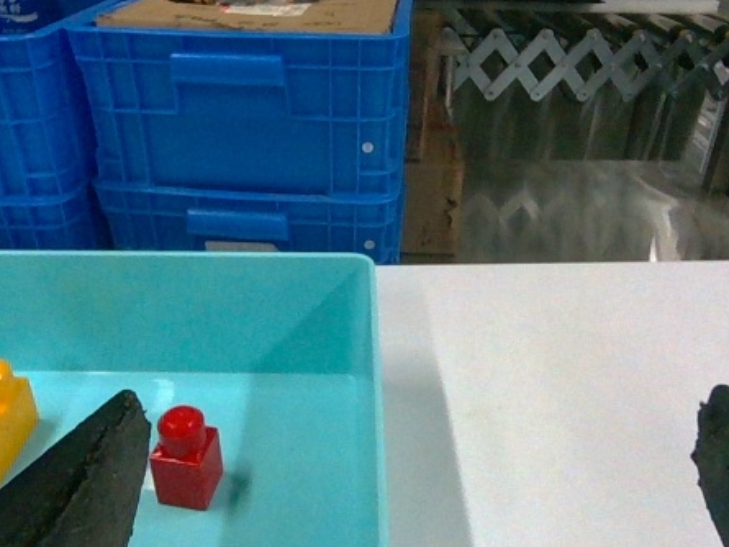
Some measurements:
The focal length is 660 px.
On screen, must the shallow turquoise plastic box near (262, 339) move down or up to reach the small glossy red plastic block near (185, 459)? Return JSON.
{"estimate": "down"}
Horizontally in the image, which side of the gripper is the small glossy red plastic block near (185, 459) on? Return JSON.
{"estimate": "left"}
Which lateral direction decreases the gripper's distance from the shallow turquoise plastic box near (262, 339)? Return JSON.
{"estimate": "left"}
